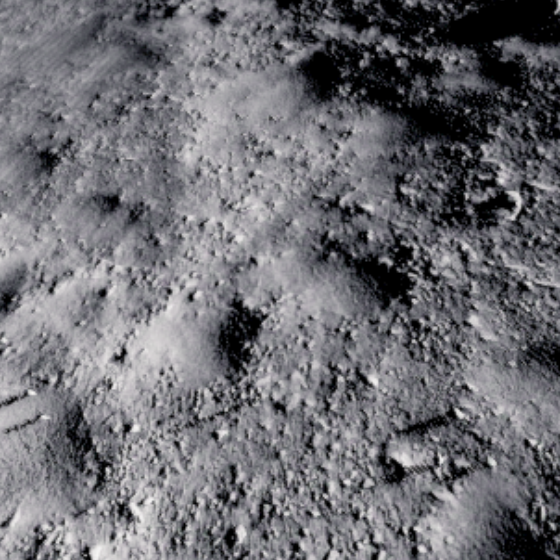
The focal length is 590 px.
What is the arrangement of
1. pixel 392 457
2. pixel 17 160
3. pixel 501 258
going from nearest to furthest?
pixel 392 457 → pixel 501 258 → pixel 17 160

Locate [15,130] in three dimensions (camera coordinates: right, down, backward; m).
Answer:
(-2.98, -1.70, -7.12)

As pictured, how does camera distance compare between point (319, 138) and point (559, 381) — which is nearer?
point (559, 381)

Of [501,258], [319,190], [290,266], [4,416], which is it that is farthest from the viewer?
[319,190]

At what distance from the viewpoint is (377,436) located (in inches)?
119

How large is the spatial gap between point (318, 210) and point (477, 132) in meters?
1.65

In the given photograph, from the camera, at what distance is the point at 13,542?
2.93 m

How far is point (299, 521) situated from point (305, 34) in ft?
20.6

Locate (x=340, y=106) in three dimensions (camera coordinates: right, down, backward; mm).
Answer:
(639, -1757, -6055)

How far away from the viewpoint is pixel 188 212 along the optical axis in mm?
5111

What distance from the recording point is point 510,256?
3837mm

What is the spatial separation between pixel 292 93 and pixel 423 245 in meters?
2.97

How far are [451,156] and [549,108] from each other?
1.11 meters

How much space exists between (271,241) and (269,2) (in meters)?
5.16

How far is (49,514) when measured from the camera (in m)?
3.04

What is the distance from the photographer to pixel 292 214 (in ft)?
16.0

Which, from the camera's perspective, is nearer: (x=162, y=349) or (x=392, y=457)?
(x=392, y=457)

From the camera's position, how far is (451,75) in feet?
20.3

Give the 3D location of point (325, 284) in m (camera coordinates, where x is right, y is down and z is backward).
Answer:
(0.33, 0.04, -4.09)

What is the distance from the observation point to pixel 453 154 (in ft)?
16.3

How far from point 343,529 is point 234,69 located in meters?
5.65

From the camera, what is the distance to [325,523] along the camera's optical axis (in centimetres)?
273

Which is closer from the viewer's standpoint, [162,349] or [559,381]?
[559,381]
